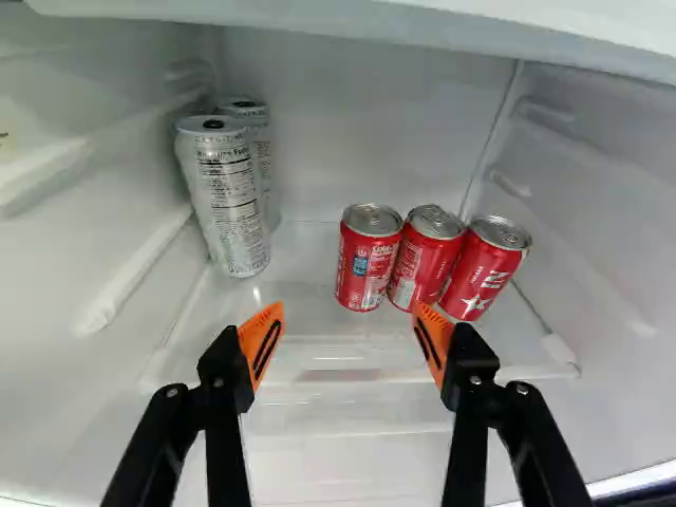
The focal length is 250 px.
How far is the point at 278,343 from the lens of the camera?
9.59 inches

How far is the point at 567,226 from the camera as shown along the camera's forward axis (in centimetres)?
25.7

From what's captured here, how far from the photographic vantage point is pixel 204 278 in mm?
293

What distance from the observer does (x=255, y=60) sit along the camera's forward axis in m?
0.282

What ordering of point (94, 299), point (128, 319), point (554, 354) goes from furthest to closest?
1. point (554, 354)
2. point (128, 319)
3. point (94, 299)

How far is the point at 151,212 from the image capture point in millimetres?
207

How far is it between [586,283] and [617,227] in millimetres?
57

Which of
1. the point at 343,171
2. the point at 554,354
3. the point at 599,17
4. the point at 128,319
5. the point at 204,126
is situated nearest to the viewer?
the point at 599,17

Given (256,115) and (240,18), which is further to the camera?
(256,115)

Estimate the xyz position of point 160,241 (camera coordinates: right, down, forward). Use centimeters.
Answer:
(-16.1, -2.0, 21.4)

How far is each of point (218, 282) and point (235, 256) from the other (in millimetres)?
47

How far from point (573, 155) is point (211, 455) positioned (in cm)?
36.5

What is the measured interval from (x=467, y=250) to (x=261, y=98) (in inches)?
11.71

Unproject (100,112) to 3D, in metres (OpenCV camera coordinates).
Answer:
(-0.154, -0.095, 0.152)

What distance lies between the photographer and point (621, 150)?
20.5cm

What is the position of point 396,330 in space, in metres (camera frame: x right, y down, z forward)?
(0.051, 0.069, 0.264)

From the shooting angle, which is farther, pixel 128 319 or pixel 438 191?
pixel 438 191

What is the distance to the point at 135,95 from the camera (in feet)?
0.591

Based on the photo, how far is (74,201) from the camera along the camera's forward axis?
14.0cm

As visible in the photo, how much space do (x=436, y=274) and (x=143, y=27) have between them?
1.018 feet

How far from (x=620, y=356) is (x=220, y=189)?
37.4cm

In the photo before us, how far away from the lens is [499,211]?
0.356 metres
